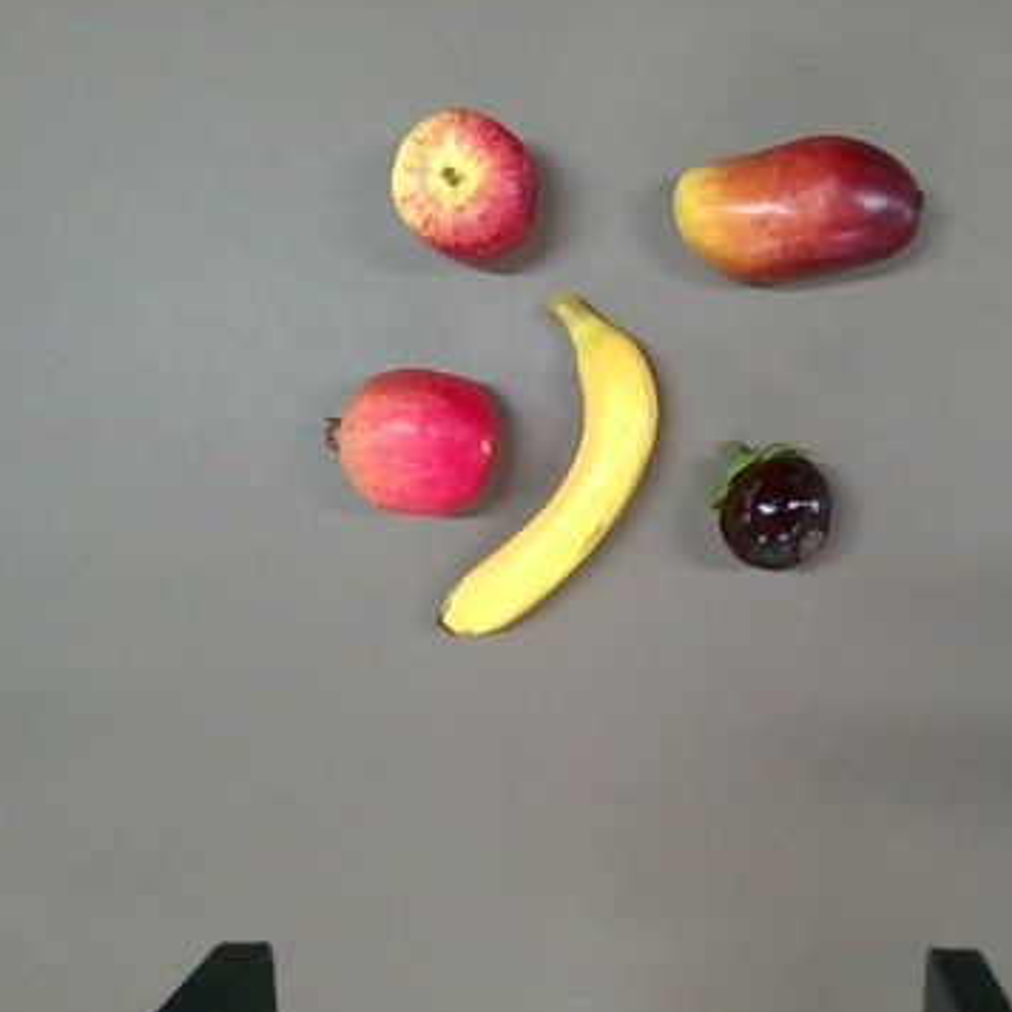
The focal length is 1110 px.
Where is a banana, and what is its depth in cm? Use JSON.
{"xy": [578, 476], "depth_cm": 57.5}
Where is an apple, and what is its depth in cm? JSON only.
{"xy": [461, 183], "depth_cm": 53.2}
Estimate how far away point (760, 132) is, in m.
0.58
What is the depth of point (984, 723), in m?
0.62
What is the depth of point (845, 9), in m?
0.57
